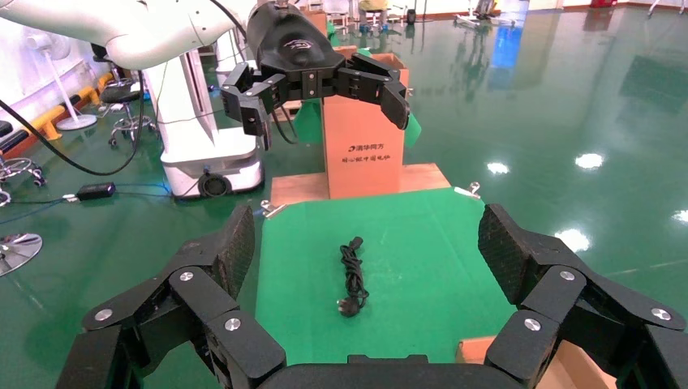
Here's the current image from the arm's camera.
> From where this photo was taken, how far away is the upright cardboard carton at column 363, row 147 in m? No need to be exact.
1.8 metres.
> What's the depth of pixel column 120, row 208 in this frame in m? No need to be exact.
2.2 metres.
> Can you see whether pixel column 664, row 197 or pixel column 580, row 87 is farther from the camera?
Pixel column 580, row 87.
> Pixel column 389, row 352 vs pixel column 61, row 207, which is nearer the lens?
Pixel column 389, row 352.
